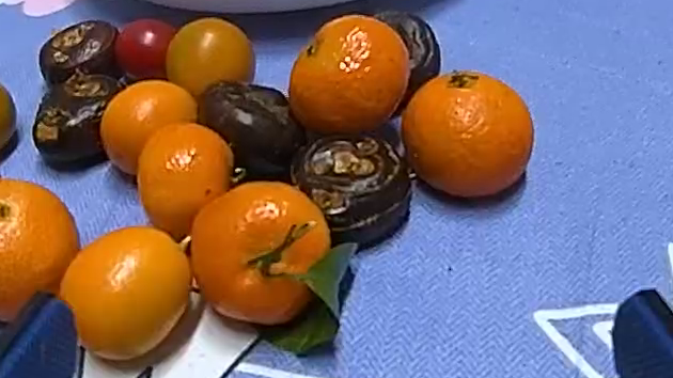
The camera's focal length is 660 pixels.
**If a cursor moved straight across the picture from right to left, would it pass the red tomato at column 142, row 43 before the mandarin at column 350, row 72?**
No

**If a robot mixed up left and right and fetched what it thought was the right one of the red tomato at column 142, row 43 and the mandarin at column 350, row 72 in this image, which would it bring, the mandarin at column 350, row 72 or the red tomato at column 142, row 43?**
The red tomato

